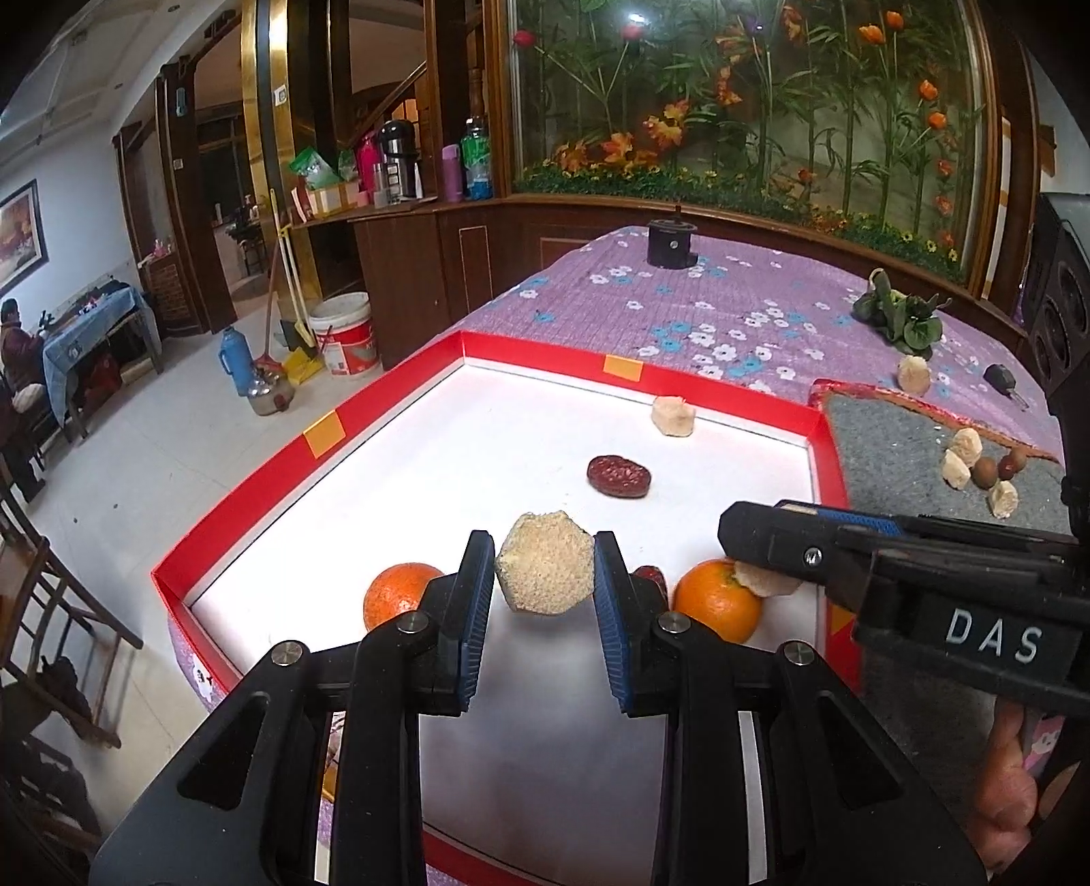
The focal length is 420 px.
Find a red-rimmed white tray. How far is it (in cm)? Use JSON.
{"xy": [478, 432], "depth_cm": 24.1}
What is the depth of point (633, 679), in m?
0.068
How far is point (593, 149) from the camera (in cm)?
116.1
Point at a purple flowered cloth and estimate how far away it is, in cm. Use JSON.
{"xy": [758, 318], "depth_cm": 38.8}
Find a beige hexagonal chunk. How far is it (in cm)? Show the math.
Location: (546, 558)
Opposite edges: (544, 514), (544, 614)
Apparent size = 614 − 514 = 100 px
Physical size ≈ 2.7 cm
Depth = focal length × physical size / apparent size = 420 × 2.7 / 100 = 11.3 cm
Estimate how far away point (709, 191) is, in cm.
113.2
